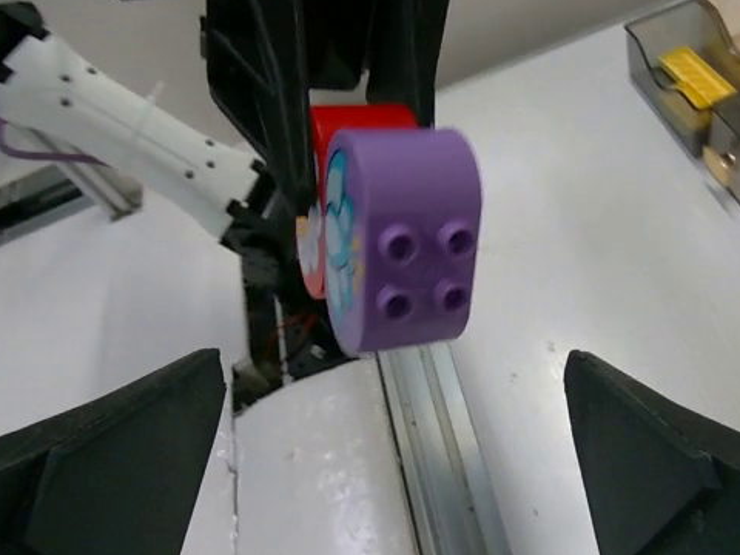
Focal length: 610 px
How far does the spot at pixel 652,367 lie from the point of view of this shot? I need it in metres. Digits only.
0.457
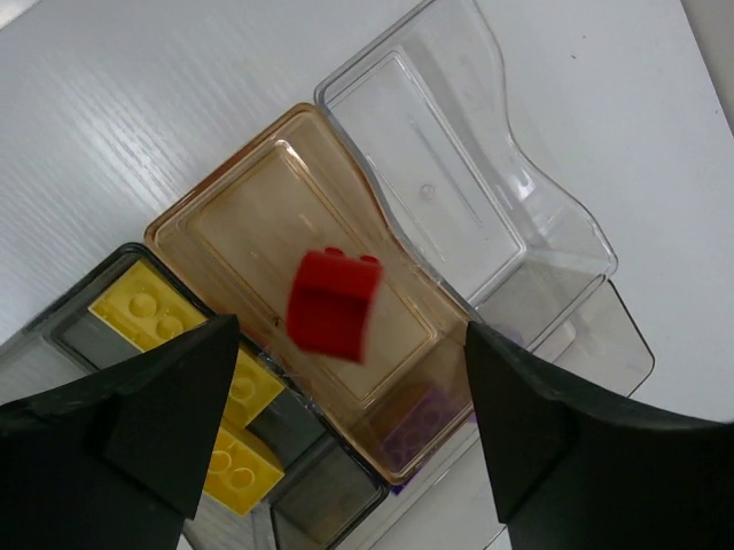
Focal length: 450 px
How far does the spot at pixel 497,162 lie from the point of view of this shot? I need it in metres. Digits only.
0.272
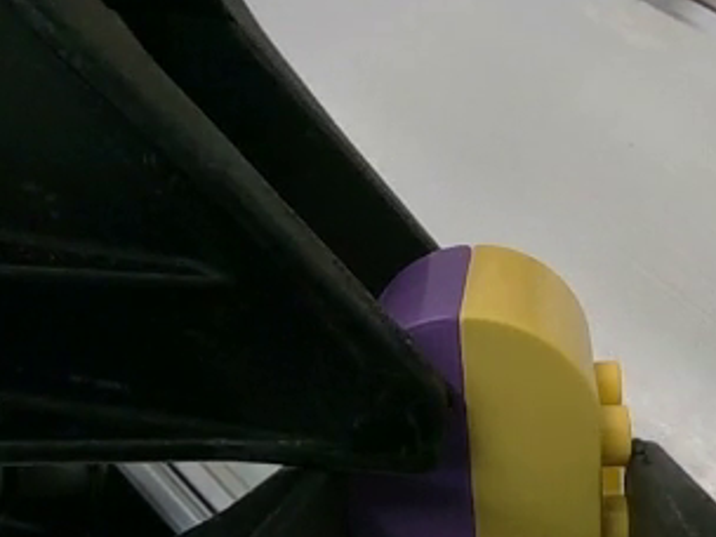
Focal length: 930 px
How far does the spot at pixel 227,126 lie from the point of view of this shot? I need it in metres. Digits only.
0.164
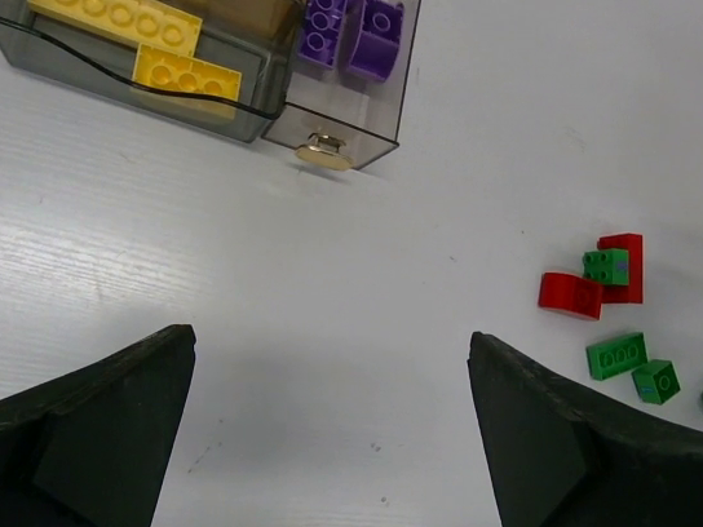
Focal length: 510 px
How far does the spot at pixel 273,115 lie from the point of view of this shot? I need it in metres. Digits only.
0.301
